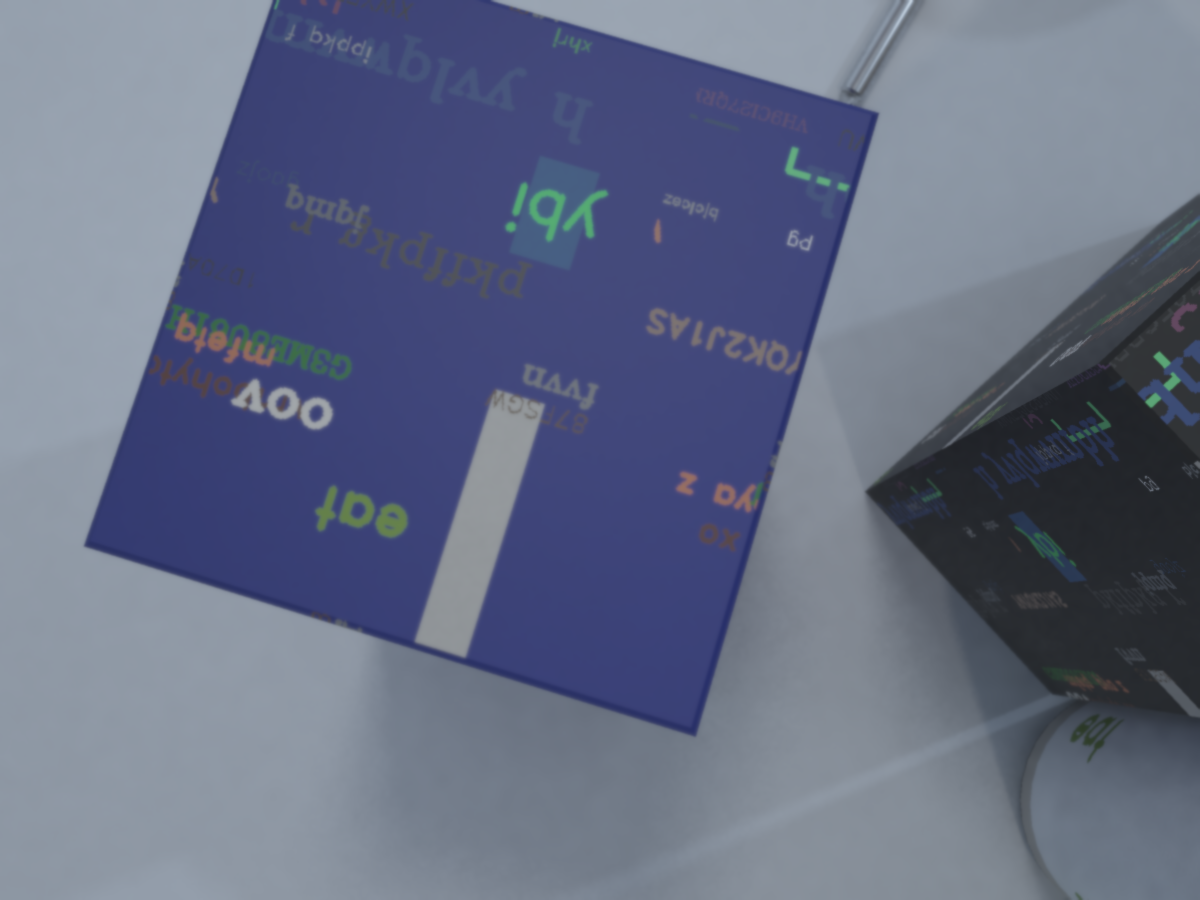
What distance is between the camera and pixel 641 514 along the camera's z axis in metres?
0.15

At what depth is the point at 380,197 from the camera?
157mm

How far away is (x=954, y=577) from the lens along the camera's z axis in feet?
1.11

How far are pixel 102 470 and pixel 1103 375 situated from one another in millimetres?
249

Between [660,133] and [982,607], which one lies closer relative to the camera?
[660,133]

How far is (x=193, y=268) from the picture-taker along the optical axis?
0.16 meters

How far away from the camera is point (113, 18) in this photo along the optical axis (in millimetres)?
366

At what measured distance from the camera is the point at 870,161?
36.0 centimetres

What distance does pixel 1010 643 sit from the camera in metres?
0.34

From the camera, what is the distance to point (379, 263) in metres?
0.16

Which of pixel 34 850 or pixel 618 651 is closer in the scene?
pixel 618 651

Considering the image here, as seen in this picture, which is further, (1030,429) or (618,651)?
(1030,429)

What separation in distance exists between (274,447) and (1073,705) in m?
0.24

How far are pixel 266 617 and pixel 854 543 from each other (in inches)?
5.49

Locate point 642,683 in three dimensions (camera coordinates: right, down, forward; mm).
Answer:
(4, 24, 151)

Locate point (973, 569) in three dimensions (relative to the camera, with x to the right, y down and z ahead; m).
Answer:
(0.080, 0.025, 0.316)

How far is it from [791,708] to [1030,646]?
0.184 ft

